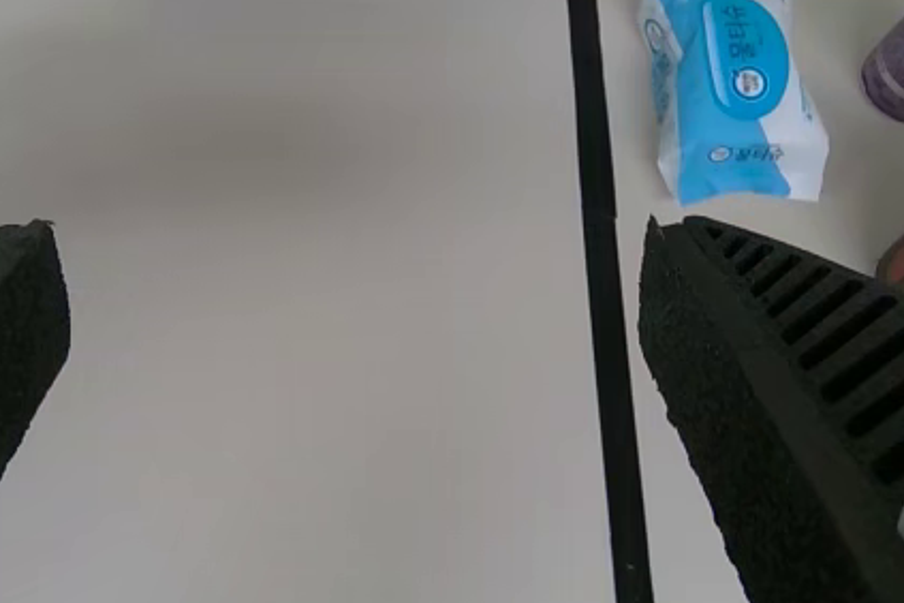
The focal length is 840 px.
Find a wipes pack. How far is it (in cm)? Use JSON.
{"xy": [742, 127], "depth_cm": 43.9}
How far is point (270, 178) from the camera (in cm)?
48.0
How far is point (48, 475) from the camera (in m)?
0.411
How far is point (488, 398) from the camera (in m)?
0.430
